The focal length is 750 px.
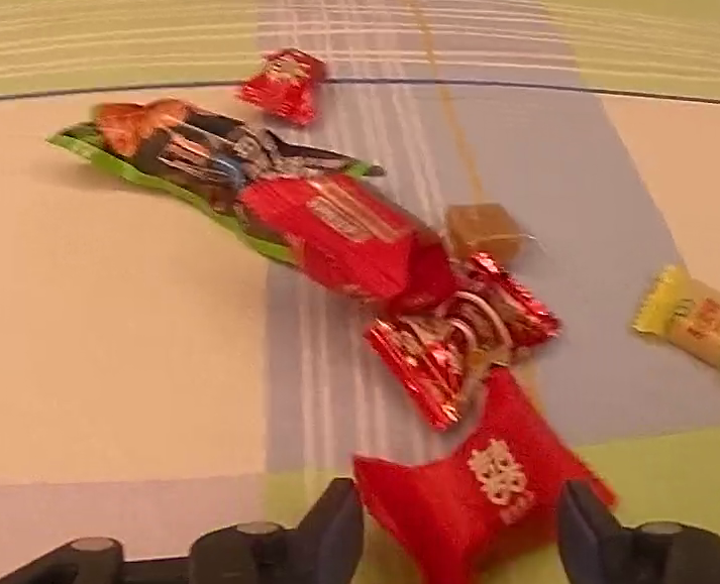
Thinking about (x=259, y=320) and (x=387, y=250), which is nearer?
(x=387, y=250)

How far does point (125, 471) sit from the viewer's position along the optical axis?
0.621ft

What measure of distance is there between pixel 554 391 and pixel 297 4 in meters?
0.233

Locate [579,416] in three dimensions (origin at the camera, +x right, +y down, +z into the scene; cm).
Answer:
(6.3, 3.6, 21.1)

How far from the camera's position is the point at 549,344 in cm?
22.9

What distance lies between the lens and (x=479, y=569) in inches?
7.01

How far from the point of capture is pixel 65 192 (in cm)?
25.5

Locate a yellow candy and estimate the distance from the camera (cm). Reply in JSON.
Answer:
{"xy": [702, 321], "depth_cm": 22.5}

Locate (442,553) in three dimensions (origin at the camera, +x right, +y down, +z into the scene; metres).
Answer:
(0.018, 0.058, 0.162)

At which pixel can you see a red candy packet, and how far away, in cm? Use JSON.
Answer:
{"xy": [480, 494], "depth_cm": 16.7}

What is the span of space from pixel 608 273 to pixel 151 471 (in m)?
0.162

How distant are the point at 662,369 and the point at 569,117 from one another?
0.131 metres

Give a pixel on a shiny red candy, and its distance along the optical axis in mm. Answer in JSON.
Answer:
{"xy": [465, 336], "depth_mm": 211}

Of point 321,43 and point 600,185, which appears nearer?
point 600,185

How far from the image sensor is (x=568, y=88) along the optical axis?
12.77 inches

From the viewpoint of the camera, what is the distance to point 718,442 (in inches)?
8.13

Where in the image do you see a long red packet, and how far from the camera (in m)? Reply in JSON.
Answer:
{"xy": [343, 235], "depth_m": 0.195}

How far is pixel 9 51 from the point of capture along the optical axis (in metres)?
0.312

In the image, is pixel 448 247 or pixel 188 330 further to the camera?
pixel 448 247

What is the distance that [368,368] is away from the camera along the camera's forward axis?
8.57 inches

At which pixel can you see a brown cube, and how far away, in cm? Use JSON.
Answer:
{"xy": [482, 225], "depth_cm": 24.2}

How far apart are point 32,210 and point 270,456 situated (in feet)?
0.419

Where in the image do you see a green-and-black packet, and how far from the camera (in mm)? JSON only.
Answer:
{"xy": [182, 154], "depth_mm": 245}
